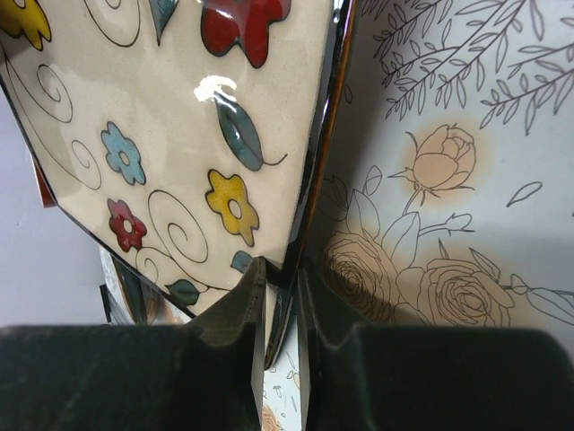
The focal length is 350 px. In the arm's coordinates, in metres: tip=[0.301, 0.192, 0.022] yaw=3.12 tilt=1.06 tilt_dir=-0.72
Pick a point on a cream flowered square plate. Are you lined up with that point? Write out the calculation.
Cream flowered square plate: at (176, 118)
Spot straight below the gripper: (301, 259)
Offset right in the picture ≈ -0.028 m
Offset up in the picture ≈ 0.059 m
Picture right, in the arm's axes = (cos(yaw), sin(yaw)) = (cos(3.12), sin(3.12)) = (-1.000, 0.022)
Picture up, in the arm's axes = (-sin(yaw), cos(yaw)) = (-0.022, -1.000)
Move = offset right × picture right + offset up × picture up = -0.028 × (-1.000, 0.022) + 0.059 × (-0.022, -1.000) = (0.027, -0.060) m
Goal = tip + move = (0.301, 0.192) + (0.027, -0.060) = (0.328, 0.132) m
Length of the move = √(0.027² + (-0.060)²) = 0.066 m
Lined up (within 0.02 m)? 0.066 ≥ 0.02, so no
